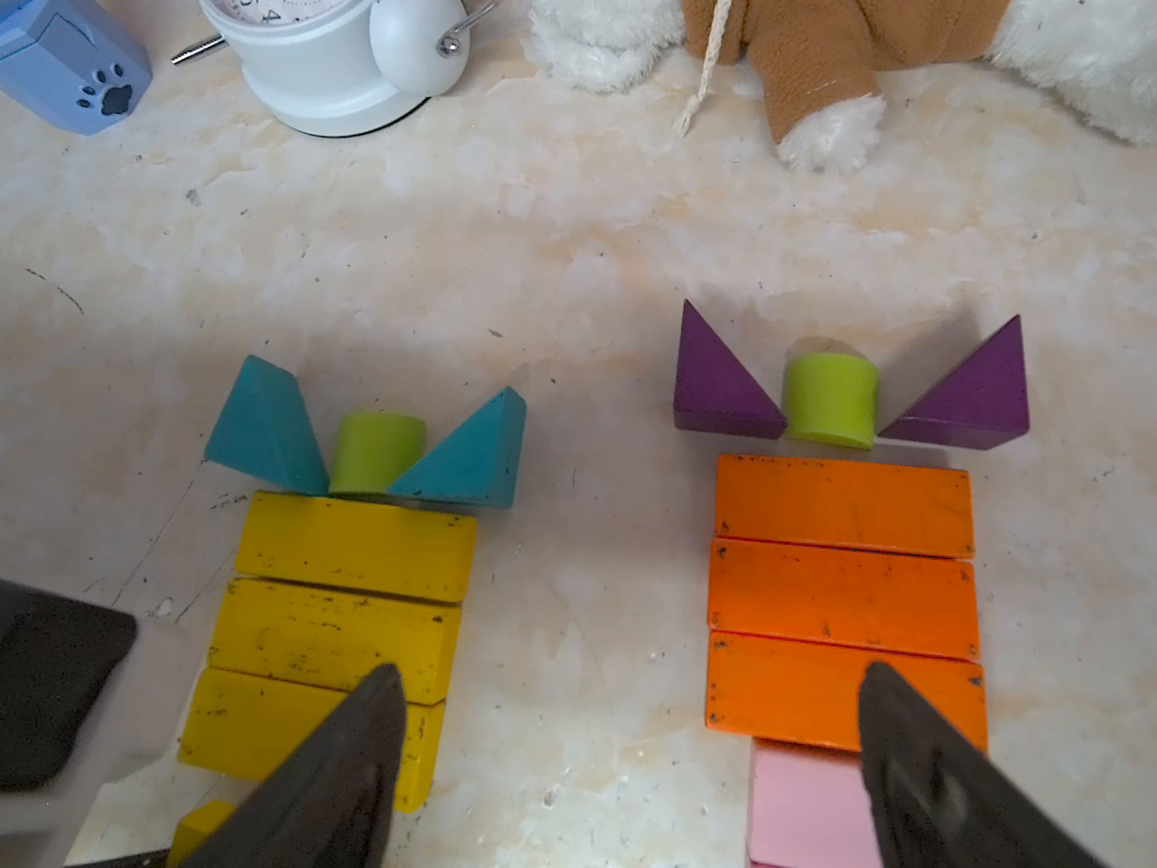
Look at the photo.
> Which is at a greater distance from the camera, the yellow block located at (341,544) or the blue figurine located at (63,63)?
The blue figurine.
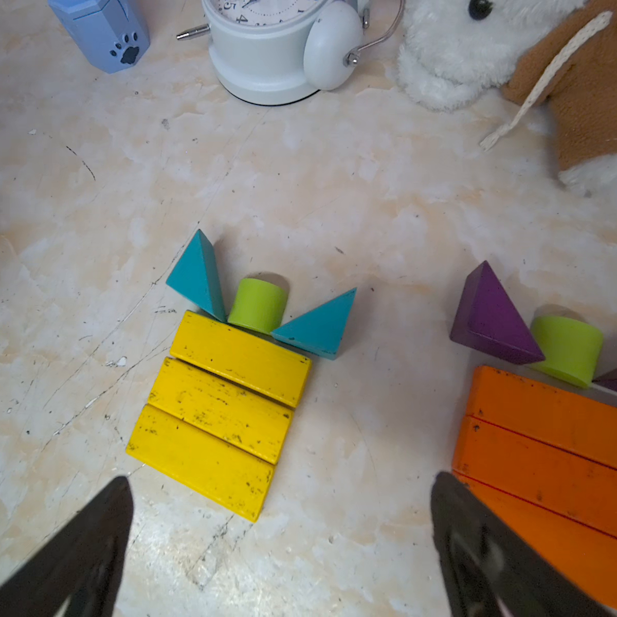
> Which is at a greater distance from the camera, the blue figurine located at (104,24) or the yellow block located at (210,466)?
The blue figurine.
